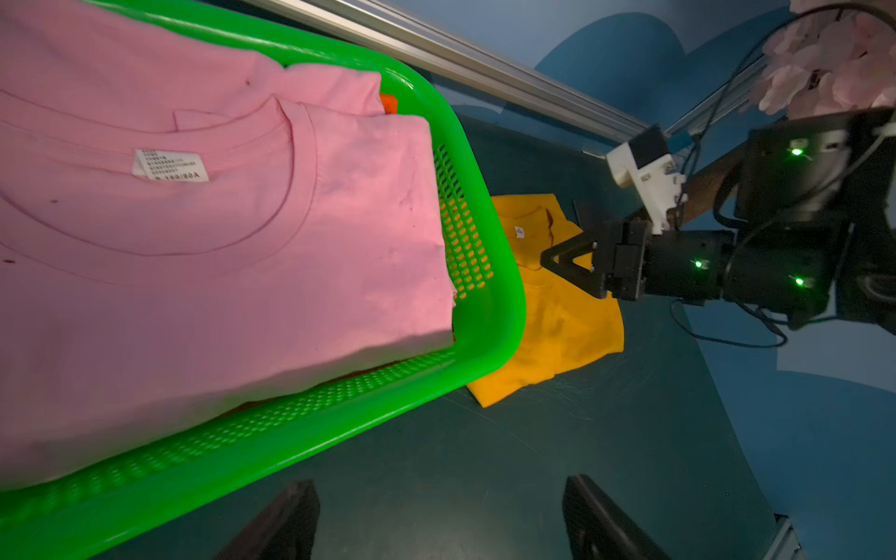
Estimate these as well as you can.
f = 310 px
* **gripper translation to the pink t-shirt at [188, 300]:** Left 15 cm, up 0 cm and forward 10 cm
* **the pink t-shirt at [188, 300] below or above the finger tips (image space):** Above
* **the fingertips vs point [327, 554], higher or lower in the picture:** Higher
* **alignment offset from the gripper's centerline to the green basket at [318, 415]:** Left 7 cm and down 5 cm
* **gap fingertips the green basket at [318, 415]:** 10 cm
